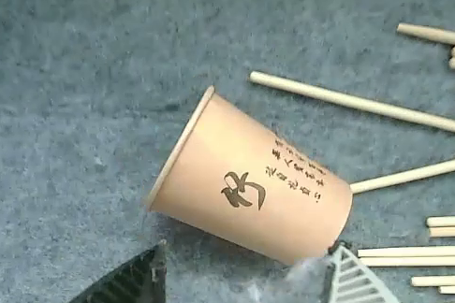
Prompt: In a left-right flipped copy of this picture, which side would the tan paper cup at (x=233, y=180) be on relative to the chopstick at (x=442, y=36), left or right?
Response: right

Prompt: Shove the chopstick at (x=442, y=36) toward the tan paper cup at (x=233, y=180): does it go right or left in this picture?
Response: left

